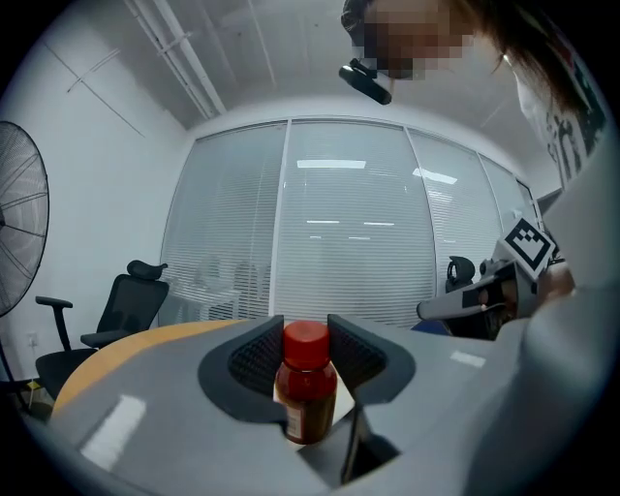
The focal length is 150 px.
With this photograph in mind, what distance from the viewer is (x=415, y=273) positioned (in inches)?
33.50

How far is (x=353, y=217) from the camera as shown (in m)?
0.940

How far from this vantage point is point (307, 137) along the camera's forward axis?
3.550 ft

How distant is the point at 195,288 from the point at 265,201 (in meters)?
0.842

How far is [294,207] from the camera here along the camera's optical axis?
3.190ft

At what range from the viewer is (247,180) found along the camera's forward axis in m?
1.035

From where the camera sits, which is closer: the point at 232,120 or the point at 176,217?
the point at 176,217

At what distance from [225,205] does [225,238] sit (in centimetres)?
26.4

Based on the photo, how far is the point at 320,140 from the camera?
106.7cm

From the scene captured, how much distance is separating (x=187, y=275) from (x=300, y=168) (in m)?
1.206

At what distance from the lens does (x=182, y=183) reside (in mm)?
1084

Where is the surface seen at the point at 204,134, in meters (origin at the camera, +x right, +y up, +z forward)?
(-1.152, 1.258, 1.173)

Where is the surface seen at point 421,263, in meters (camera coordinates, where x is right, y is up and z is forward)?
(0.782, -0.110, 0.860)

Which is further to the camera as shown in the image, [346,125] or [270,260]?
[346,125]

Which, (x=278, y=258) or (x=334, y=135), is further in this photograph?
(x=334, y=135)

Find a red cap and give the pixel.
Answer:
[307,339]

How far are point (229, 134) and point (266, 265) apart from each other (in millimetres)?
1402

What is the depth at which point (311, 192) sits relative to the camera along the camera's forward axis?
986 millimetres
